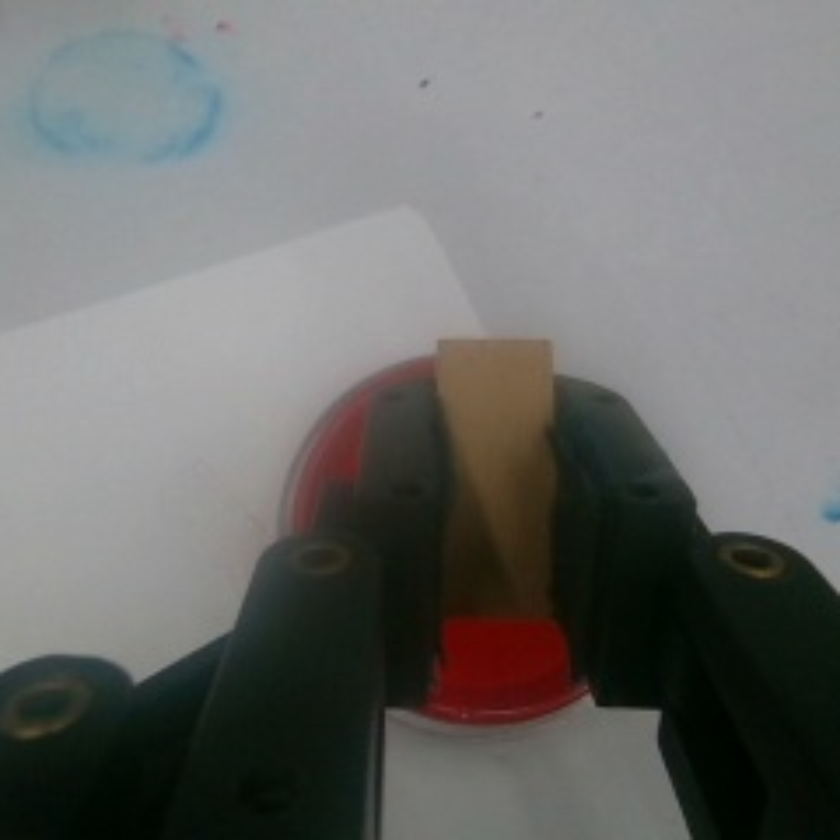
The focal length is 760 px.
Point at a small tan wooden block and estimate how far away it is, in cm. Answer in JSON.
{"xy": [495, 376], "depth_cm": 9.7}
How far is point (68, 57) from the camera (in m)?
0.20
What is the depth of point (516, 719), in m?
0.14
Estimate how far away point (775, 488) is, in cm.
18.3
